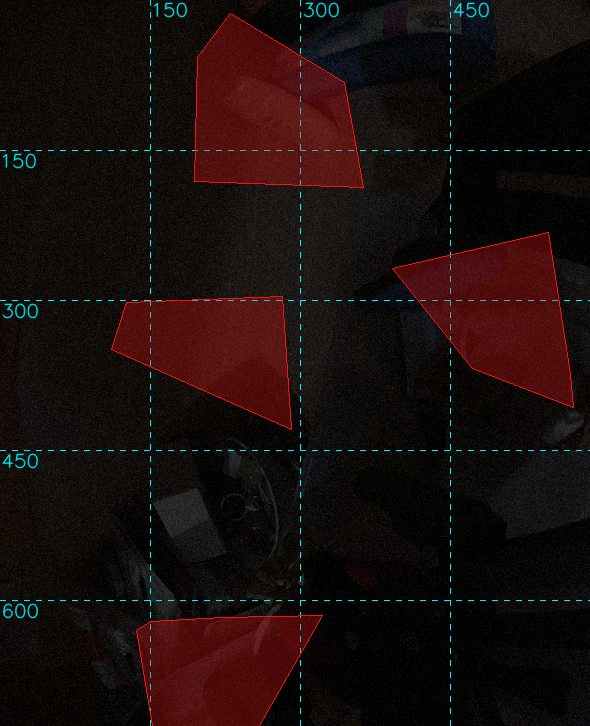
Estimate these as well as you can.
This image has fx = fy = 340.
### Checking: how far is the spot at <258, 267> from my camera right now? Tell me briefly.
I'd estimate 28.3 cm.

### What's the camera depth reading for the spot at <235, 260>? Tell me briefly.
Maybe 26.8 cm.

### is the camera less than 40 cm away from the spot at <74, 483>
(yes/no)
Yes

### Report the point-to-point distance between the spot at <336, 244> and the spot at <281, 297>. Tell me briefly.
They're about 7.0 cm apart.

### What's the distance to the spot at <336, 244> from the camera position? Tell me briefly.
That's 25.4 cm.

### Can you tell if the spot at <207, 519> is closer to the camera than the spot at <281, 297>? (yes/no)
Yes

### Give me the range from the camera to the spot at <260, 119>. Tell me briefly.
Depth: 21.6 cm.

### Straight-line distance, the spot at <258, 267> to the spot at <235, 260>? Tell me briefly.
I get 2.3 cm.

